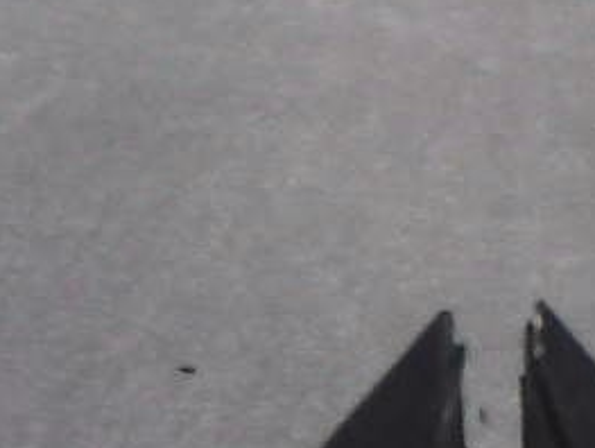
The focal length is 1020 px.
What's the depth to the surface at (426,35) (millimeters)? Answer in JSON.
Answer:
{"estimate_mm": 393}
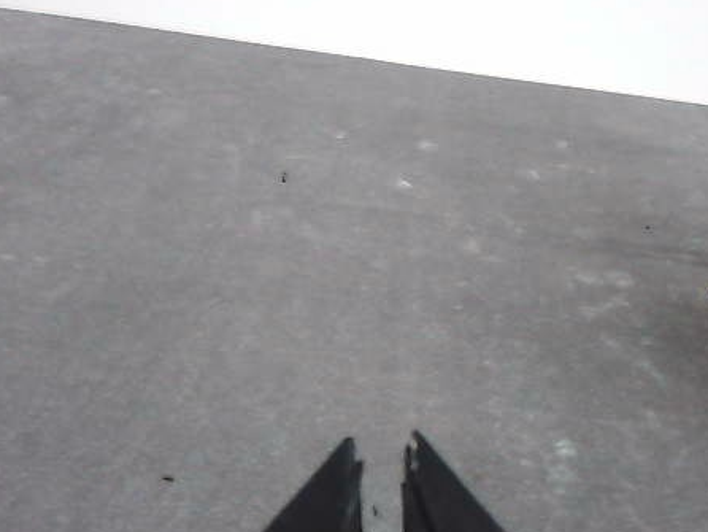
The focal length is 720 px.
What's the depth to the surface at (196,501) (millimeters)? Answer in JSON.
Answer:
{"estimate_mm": 246}
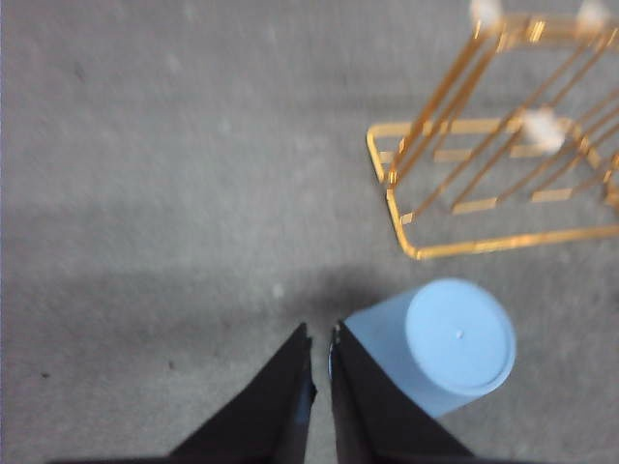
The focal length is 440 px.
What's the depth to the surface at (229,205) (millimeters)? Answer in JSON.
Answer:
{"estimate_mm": 348}
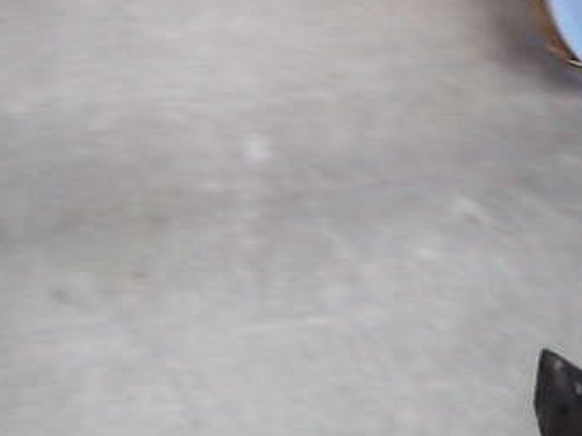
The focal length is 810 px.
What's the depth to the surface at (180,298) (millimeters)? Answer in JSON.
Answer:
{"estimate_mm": 280}
